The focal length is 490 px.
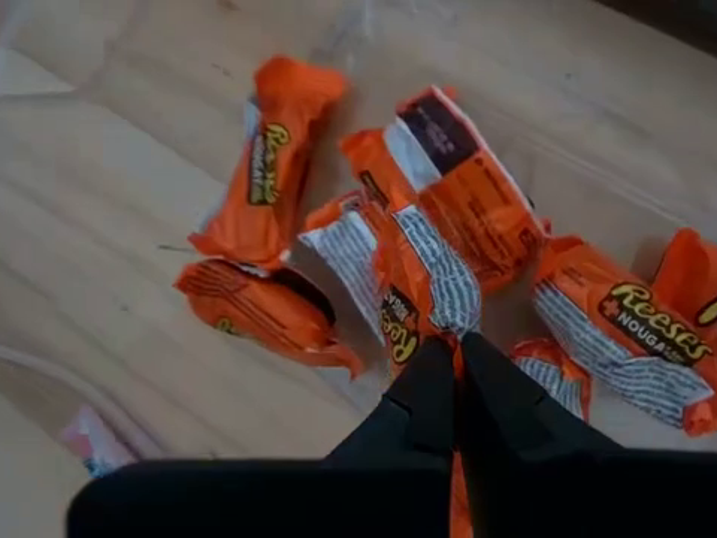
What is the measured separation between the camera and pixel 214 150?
0.213 meters

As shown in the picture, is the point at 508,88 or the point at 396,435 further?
the point at 508,88

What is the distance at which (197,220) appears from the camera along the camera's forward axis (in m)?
0.215

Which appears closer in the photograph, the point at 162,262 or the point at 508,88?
the point at 508,88

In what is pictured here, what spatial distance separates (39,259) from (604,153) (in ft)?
0.823

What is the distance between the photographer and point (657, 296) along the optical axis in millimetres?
140

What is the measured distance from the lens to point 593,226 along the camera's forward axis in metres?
0.167

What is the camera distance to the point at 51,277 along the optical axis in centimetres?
23.6

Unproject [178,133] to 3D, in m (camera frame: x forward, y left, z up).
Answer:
(0.218, 0.078, 0.059)

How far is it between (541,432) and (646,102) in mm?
151

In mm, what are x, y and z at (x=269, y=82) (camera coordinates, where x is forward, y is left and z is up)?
(184, 33, 69)

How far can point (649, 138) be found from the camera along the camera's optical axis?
0.163 m

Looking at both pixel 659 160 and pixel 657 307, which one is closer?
pixel 657 307

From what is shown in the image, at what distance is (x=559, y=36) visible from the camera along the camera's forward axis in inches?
6.78

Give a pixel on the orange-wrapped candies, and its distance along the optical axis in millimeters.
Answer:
(271, 157), 174 millimeters

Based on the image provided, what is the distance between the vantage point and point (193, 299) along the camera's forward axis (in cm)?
17.7

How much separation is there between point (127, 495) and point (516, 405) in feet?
0.168

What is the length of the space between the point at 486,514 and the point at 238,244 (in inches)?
4.85
